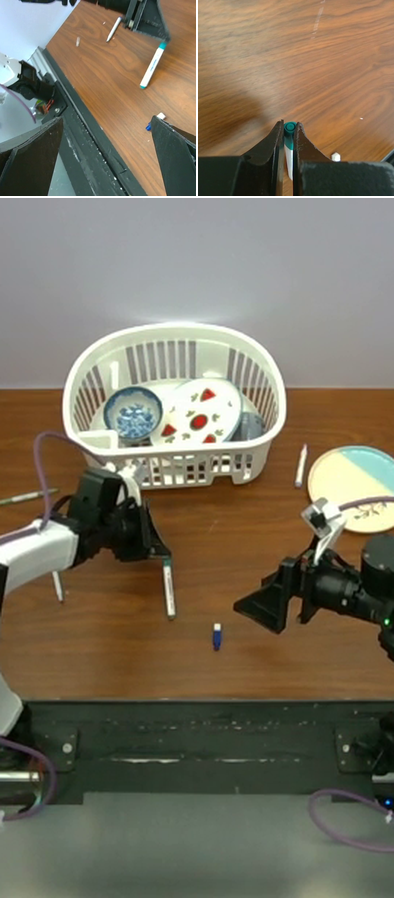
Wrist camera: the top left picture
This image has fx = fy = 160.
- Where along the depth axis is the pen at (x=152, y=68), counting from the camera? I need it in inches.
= 13.6
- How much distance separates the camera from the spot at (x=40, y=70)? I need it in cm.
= 66.9
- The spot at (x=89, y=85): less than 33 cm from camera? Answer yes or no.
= no
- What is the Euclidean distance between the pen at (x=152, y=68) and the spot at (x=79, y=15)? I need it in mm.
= 435
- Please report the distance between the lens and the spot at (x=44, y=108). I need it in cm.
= 55.6
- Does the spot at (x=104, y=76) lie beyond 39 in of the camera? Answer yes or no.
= no
